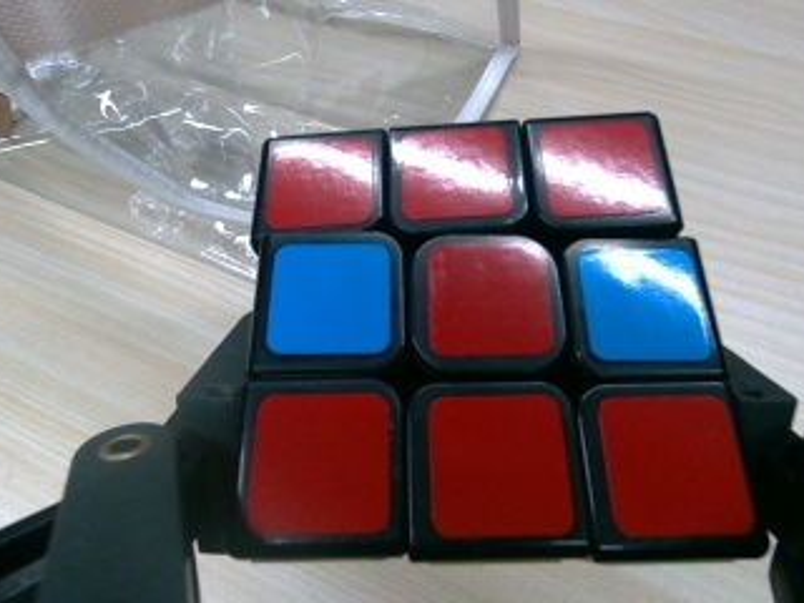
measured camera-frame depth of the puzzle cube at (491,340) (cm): 7.3
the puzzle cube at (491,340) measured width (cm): 6.4
